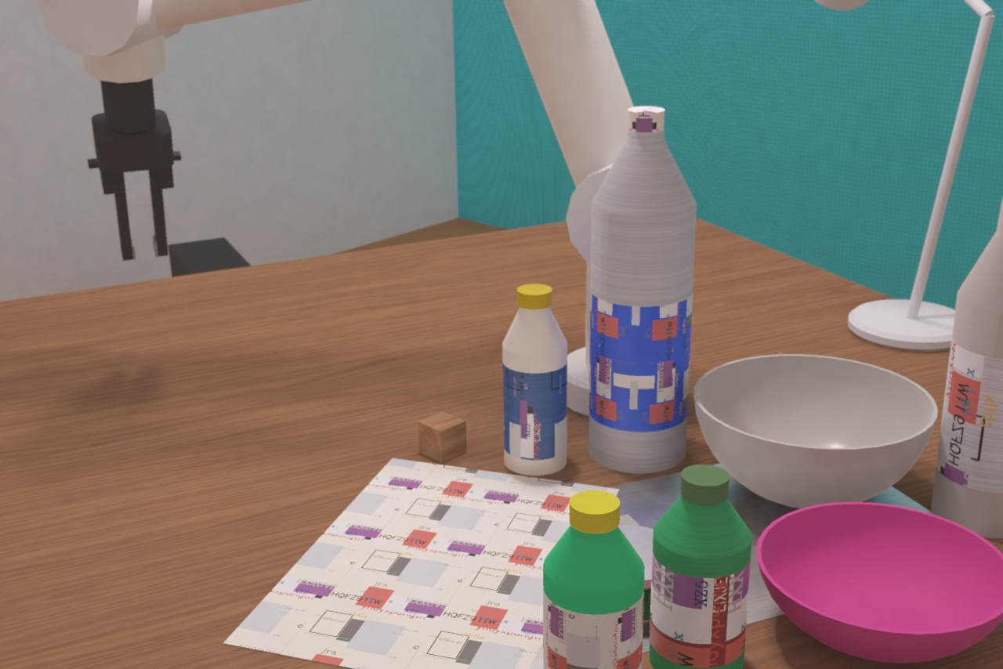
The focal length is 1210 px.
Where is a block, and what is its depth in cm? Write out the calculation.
Position in the image: (442, 436)
Opposite edges: (441, 412), (443, 461)
Size in pixels = √((443 − 441)² + (461 − 412)²) = 49 px
Real size ≈ 4.6 cm
Distance from the camera = focal length × real size / size in pixels = 1210 × 4.6 / 49 = 113.6 cm
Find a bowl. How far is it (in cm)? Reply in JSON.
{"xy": [883, 580], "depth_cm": 88.3}
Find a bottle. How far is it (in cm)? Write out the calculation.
Position in the image: (534, 386)
Opposite edges: (534, 283), (534, 475)
Size in pixels = 475 − 283 = 192 px
Real size ≈ 16.9 cm
Distance from the camera = focal length × real size / size in pixels = 1210 × 16.9 / 192 = 106.5 cm
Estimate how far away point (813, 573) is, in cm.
88.3
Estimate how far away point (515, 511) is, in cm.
100.2
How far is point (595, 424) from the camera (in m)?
1.076
